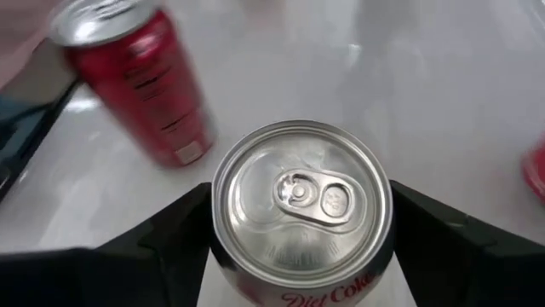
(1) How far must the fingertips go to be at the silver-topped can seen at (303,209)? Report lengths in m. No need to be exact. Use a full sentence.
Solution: The distance separating the silver-topped can seen at (303,209) from the fingertips is 0.03 m.
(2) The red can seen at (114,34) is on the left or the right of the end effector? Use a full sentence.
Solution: For alignment with the red can seen at (114,34), the direction of travel is left.
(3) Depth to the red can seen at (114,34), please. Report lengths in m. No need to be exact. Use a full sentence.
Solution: The distance from the camera to the red can seen at (114,34) is 0.13 m.
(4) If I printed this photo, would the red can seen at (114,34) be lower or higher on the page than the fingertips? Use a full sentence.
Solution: In the photo, the red can seen at (114,34) appears higher than the fingertips.
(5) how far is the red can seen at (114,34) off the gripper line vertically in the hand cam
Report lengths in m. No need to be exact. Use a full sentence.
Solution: Relative to where the jaws point in the wrist view, the red can seen at (114,34) is 0.06 m up.
